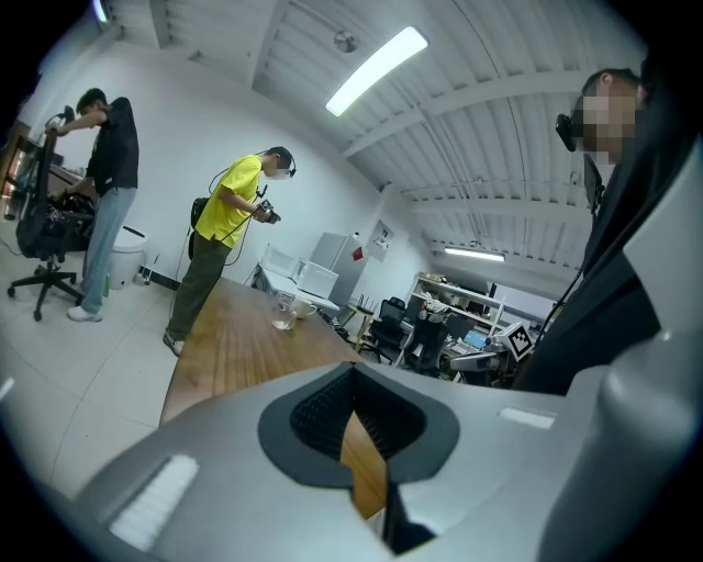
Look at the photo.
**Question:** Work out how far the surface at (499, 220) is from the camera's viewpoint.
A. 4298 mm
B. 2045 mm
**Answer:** B

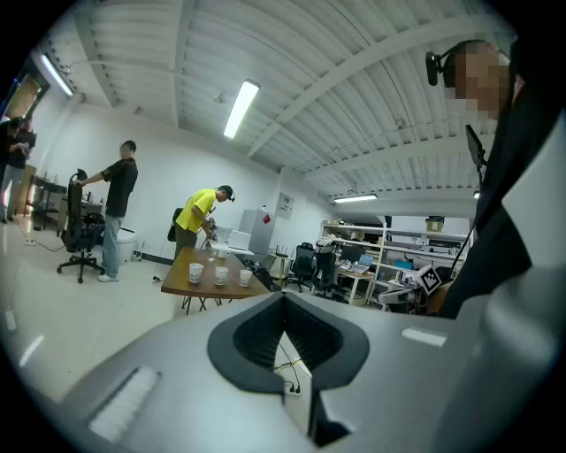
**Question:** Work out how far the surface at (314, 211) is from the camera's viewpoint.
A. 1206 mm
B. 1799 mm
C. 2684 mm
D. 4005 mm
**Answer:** D

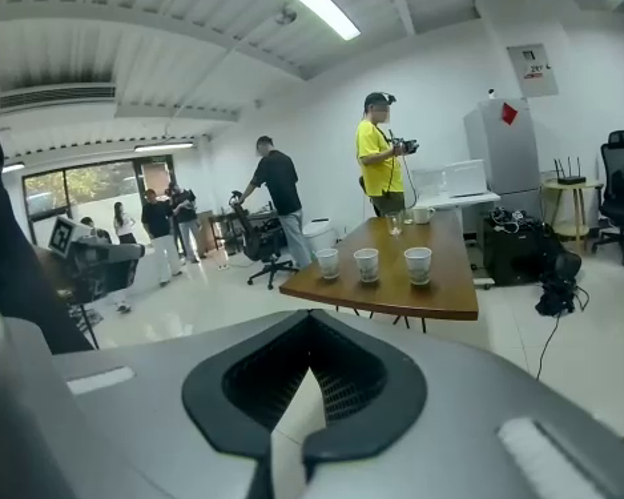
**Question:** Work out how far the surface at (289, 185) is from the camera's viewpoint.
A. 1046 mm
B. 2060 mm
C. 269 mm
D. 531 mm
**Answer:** B

